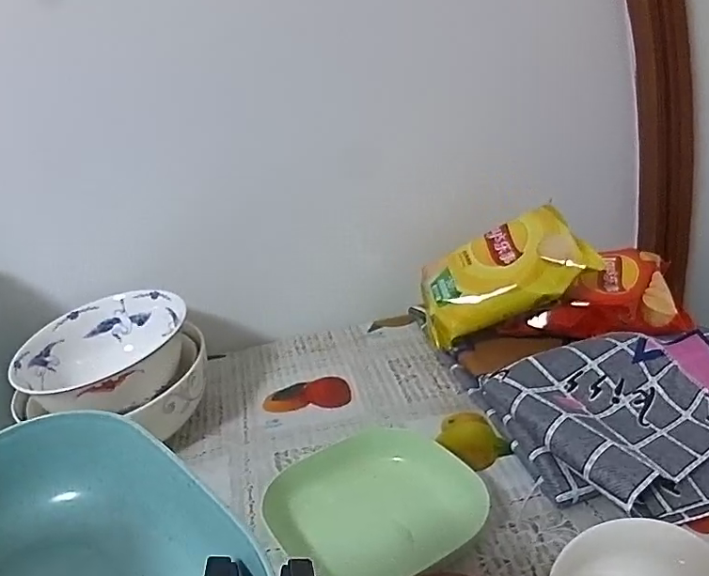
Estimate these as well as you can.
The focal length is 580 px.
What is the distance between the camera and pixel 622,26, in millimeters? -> 616 millimeters
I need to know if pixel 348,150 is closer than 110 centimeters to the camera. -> yep
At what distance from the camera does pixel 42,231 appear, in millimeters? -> 548 millimeters
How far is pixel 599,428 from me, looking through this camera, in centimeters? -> 37.5 centimeters
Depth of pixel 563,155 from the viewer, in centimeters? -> 66.2 centimeters
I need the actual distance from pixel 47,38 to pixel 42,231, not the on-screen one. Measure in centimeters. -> 20.7 centimeters
